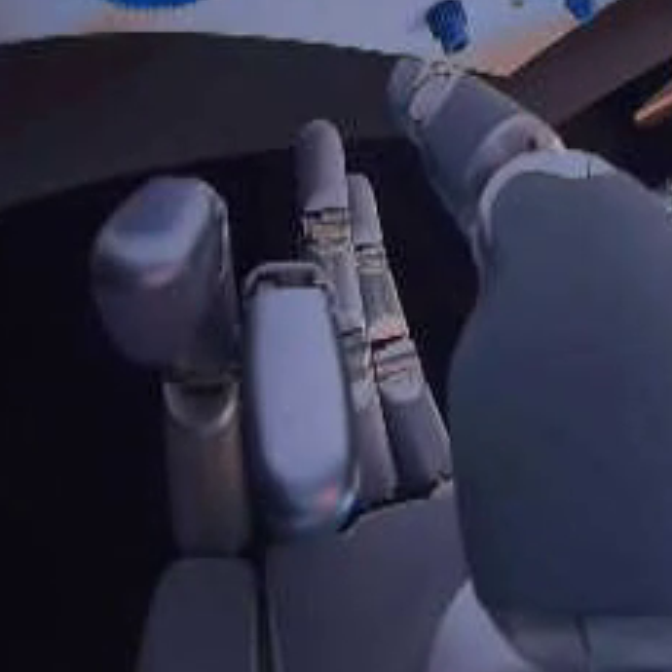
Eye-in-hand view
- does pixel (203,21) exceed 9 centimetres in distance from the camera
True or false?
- true
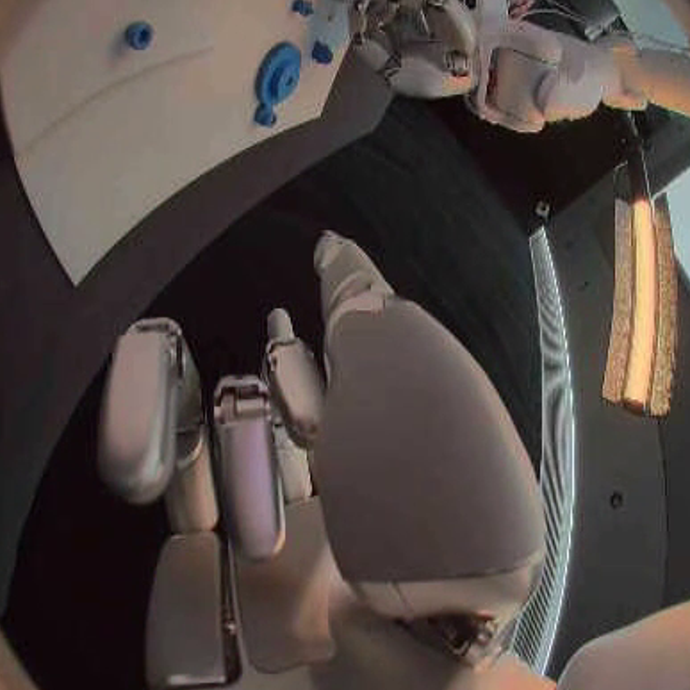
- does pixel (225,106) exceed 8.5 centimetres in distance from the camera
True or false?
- true
